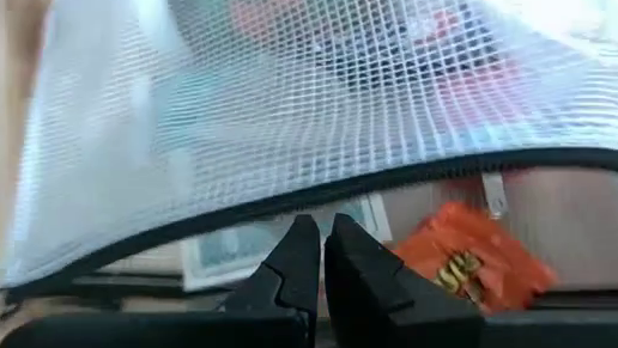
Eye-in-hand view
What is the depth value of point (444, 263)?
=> 16.9 centimetres
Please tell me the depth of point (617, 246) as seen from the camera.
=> 16.1 centimetres
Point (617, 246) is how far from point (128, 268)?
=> 22.1 centimetres
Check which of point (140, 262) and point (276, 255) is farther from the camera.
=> point (140, 262)
